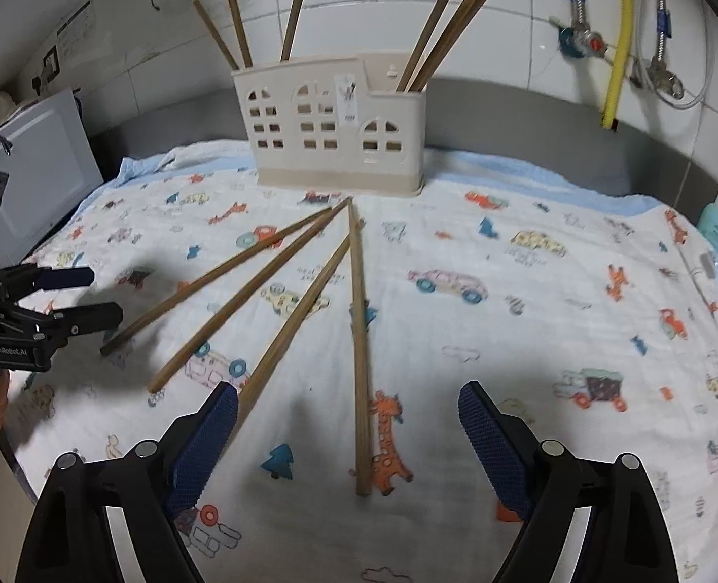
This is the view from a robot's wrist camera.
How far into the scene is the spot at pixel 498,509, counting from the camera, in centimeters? 10.8 centimeters.
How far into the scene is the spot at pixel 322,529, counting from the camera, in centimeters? 10.8 centimeters.
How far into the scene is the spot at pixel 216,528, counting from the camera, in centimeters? 10.4 centimeters.
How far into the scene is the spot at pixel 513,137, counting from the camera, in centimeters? 33.3 centimeters.
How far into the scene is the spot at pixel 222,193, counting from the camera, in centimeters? 33.7 centimeters.
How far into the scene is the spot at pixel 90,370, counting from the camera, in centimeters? 16.7 centimeters.
